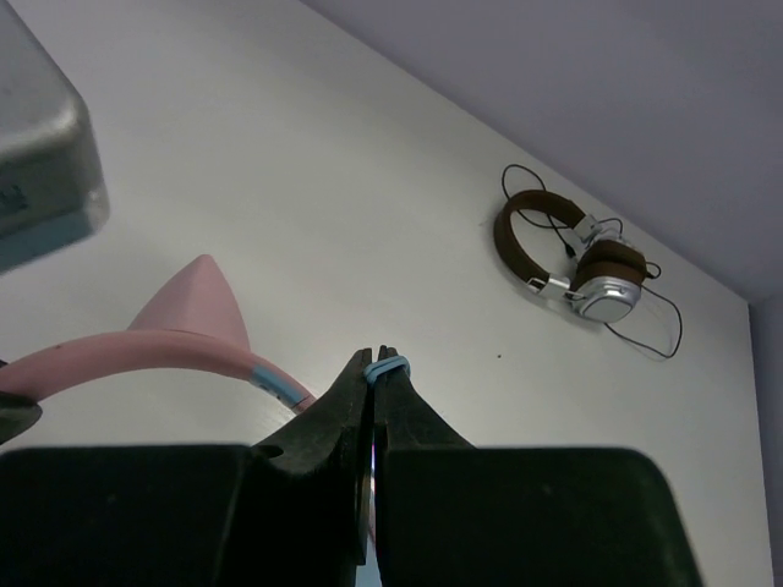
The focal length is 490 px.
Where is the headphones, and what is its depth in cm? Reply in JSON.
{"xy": [602, 292], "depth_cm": 54.5}
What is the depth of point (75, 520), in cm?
3.1
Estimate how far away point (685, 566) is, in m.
0.029
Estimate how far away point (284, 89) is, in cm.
57.9
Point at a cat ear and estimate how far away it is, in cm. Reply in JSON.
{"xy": [197, 302], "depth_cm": 20.0}
